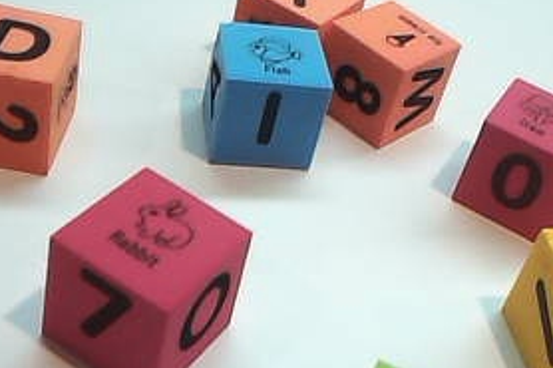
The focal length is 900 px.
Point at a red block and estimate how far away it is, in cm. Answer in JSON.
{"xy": [148, 263], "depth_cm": 30.3}
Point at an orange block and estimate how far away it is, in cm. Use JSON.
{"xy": [6, 60], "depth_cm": 37.4}
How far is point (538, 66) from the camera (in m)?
0.579
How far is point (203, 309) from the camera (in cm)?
31.8
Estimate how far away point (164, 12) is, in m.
0.529
